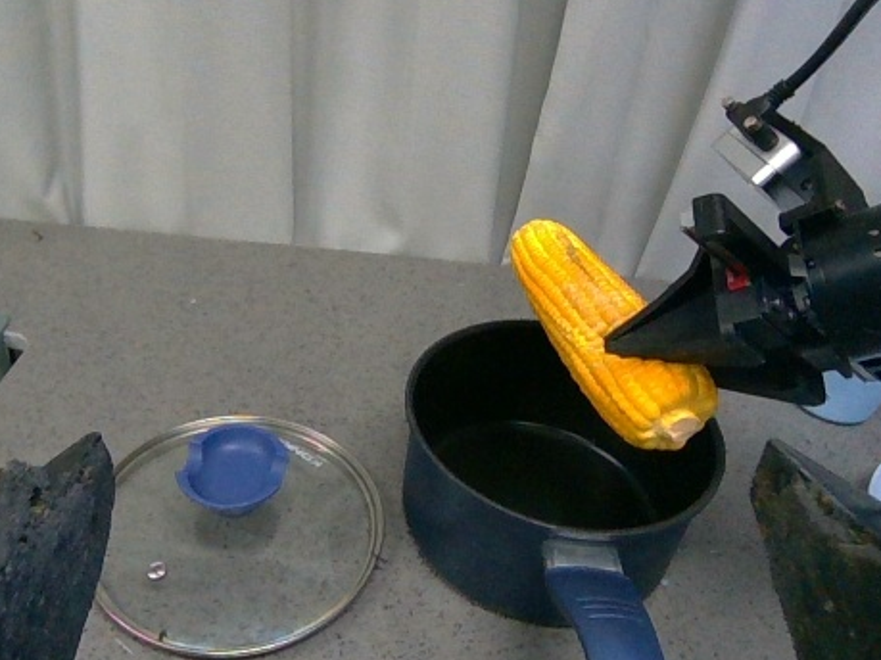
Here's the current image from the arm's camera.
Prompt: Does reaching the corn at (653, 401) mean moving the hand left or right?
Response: right

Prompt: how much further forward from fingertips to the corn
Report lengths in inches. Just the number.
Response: 7.6

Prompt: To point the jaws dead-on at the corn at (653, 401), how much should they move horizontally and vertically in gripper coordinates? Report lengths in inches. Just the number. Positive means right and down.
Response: 4.7, 5.1

